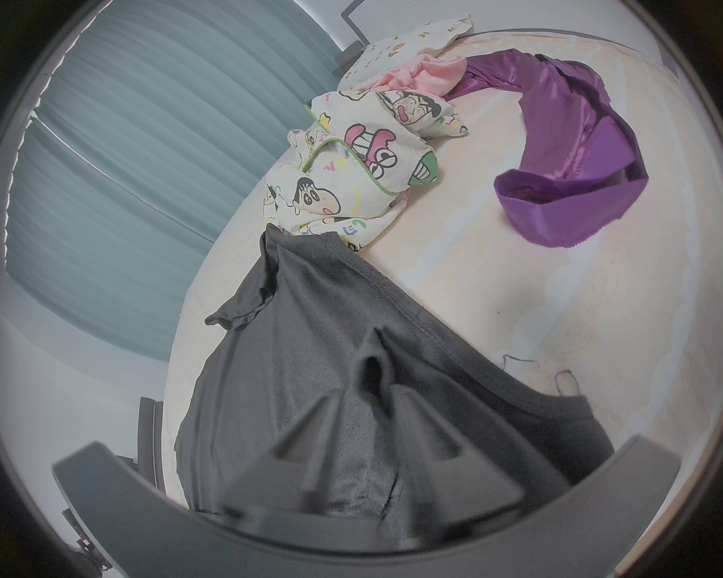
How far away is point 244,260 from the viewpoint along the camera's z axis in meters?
0.38

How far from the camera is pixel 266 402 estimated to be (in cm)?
15.3

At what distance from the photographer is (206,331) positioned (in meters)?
0.37

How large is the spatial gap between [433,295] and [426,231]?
0.05m

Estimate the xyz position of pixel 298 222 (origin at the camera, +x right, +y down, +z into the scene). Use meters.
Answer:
(-0.065, -0.069, 0.189)

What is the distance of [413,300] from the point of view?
4.29 inches

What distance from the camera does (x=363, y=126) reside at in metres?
0.11

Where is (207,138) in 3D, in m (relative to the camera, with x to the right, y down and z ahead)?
(-0.999, -0.983, 0.849)

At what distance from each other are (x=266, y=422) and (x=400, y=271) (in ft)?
0.56

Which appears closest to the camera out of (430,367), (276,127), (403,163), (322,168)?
(430,367)

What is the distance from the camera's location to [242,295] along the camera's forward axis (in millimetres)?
246

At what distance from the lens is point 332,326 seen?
139 millimetres

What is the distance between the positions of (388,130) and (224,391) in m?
0.33

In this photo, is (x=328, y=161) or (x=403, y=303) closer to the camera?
(x=403, y=303)

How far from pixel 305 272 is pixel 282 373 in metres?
0.09

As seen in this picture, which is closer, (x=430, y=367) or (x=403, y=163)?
(x=430, y=367)

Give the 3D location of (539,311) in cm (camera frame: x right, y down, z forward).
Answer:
(8.8, 1.1, 7.5)

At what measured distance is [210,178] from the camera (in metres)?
1.01

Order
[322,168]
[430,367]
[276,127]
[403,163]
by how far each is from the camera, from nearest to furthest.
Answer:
[430,367], [403,163], [322,168], [276,127]

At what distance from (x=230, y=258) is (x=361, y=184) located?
1.666ft

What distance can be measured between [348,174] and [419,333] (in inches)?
4.72

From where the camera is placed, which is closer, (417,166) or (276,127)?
(417,166)

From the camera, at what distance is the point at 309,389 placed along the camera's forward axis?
5.16 inches
